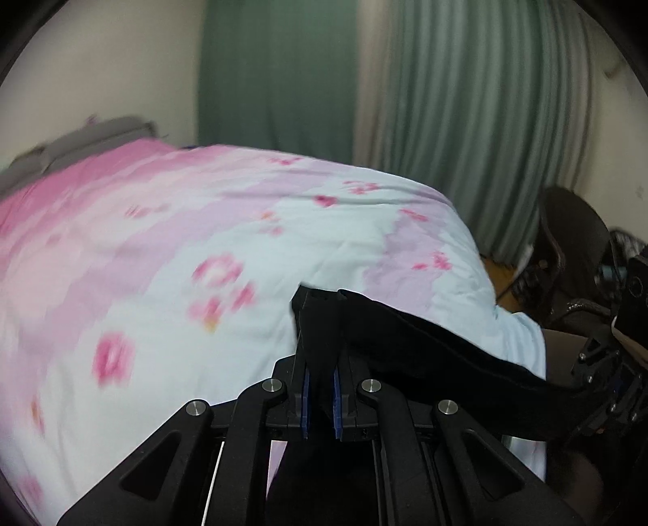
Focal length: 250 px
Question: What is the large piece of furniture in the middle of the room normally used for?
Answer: Sleeping on

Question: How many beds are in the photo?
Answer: One

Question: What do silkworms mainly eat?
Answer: Mulberry leaves

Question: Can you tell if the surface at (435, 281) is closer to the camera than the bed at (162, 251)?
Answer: no

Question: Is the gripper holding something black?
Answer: Yes, the gripper is holding a piece of black fabric.

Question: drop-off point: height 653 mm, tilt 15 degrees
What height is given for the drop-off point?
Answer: 653 mm

